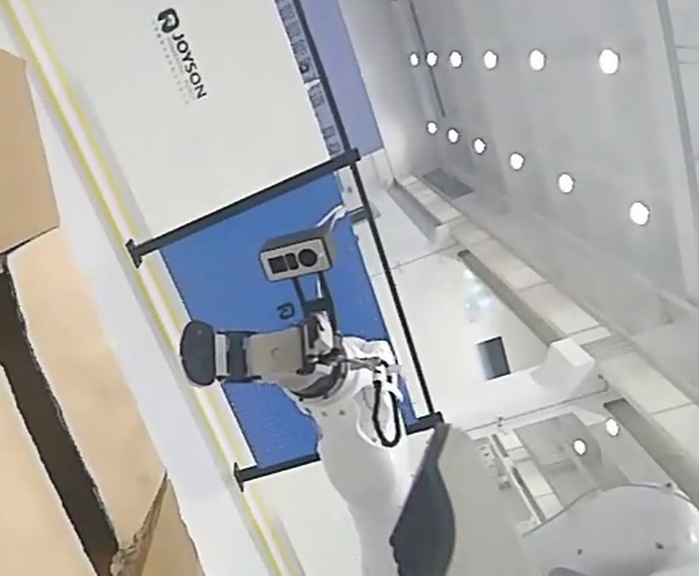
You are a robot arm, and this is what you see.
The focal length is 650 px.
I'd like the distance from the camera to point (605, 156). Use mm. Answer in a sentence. The camera sees point (605, 156) at a depth of 7303 millimeters.
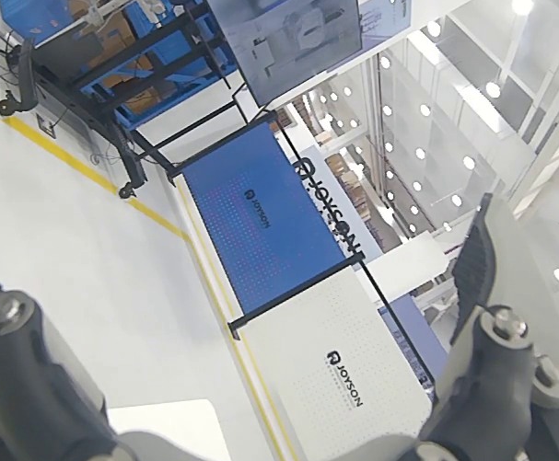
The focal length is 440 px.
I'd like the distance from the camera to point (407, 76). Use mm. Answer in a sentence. The camera sees point (407, 76) at a depth of 6292 millimeters.
